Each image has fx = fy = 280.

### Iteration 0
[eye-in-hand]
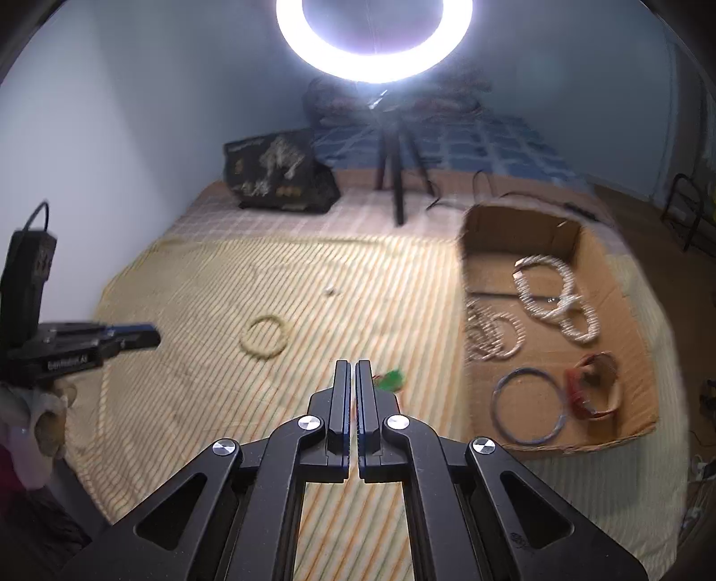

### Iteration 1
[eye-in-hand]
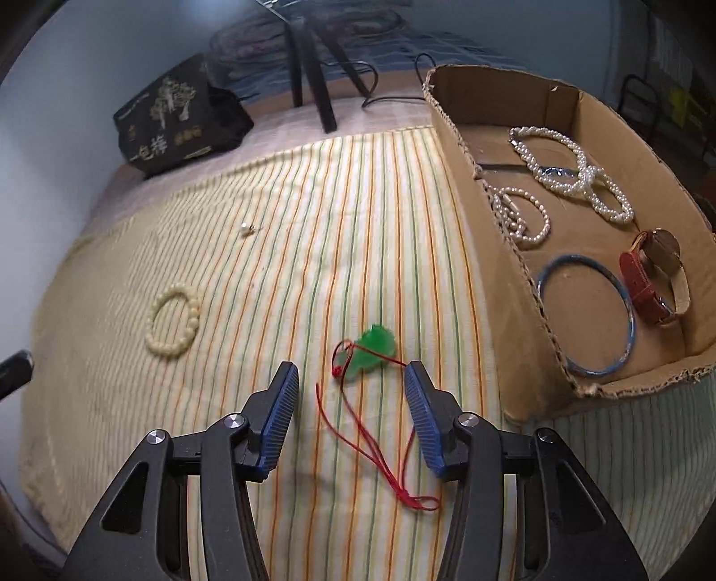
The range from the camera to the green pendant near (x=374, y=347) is 12.9 centimeters.
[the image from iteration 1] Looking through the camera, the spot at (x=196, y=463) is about 6.1 centimeters away.
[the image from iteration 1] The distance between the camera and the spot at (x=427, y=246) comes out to 15.2 centimeters.
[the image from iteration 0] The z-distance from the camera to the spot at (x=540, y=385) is 18.9 centimeters.
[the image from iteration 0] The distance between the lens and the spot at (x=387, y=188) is 48.7 centimeters.
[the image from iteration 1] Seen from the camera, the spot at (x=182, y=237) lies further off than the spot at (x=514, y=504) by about 13.4 centimeters.
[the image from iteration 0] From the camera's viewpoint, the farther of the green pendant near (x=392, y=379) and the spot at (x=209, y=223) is the spot at (x=209, y=223).
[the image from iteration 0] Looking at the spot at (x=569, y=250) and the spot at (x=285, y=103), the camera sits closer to the spot at (x=569, y=250).
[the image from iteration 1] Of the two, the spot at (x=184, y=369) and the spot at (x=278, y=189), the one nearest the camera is the spot at (x=184, y=369).
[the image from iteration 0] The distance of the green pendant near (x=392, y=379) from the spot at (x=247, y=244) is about 32.3 centimeters.
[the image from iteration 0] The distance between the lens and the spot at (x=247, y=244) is 42.2 centimeters.
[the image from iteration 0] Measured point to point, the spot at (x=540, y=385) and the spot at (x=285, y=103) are 117.5 centimeters apart.
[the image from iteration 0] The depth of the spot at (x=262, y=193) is 47.1 centimeters.
